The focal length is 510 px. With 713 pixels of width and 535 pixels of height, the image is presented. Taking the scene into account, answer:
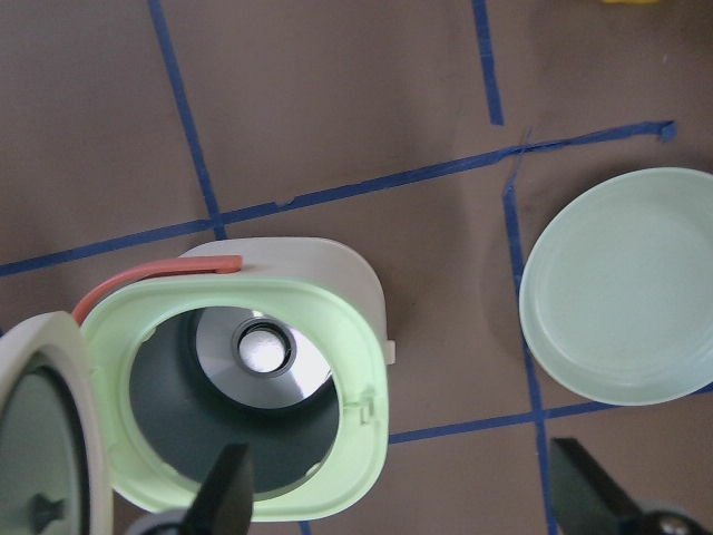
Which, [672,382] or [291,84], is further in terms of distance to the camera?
[672,382]

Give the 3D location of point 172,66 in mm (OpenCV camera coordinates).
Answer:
(-152, -157, 409)

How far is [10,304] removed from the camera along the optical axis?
477mm

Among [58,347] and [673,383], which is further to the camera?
[673,383]

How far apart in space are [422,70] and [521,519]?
431mm

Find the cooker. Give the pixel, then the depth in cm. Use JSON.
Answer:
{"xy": [235, 390], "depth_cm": 42.0}

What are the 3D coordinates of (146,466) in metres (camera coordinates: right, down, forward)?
(-0.137, 0.128, 0.326)

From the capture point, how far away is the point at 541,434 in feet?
1.57

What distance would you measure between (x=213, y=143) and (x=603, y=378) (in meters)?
0.39

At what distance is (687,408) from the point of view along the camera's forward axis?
0.46m

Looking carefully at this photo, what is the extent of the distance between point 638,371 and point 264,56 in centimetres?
41.1

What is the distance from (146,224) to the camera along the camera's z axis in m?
0.45

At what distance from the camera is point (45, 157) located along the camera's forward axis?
1.430 ft

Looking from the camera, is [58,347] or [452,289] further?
[452,289]

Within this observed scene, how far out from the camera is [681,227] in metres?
0.41

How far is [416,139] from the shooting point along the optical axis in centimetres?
41.4

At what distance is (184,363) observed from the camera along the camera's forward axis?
1.308 ft

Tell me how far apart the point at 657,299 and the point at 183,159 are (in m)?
0.41
